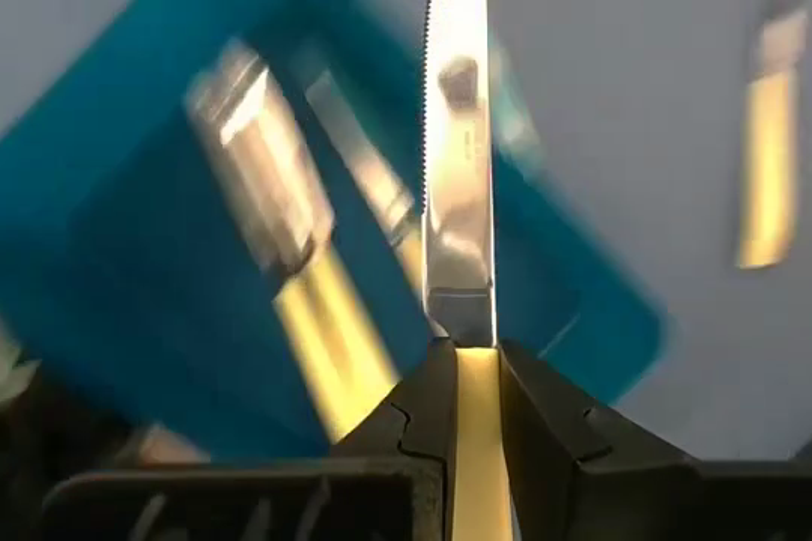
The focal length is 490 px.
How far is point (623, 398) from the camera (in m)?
0.305
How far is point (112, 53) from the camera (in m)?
0.187
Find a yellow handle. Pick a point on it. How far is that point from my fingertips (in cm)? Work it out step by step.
Where the fingertips would meet: at (476, 360), depth ~ 11.0 cm
Yellow handle: at (766, 233), depth ~ 29.6 cm
Forward = object depth - fingertip depth = 29.6 - 11.0 = 18.6 cm
Right of the fingertips ~ 19.5 cm
Down from the fingertips ~ -4.4 cm
Distance = sqrt(forward**2 + right**2 + down**2) = sqrt(18.6**2 + 19.5**2 + (-4.4)**2) = 27.3 cm
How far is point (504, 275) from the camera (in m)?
0.270
